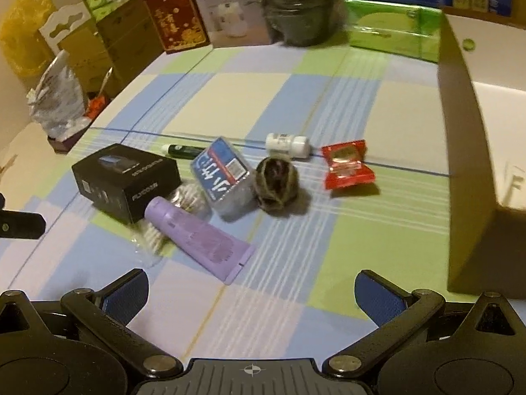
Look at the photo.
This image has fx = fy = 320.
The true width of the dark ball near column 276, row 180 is 4.2 cm.
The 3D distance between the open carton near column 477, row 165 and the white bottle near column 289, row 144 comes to 21.4 cm.
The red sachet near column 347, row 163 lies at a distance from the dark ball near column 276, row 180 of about 7.5 cm.
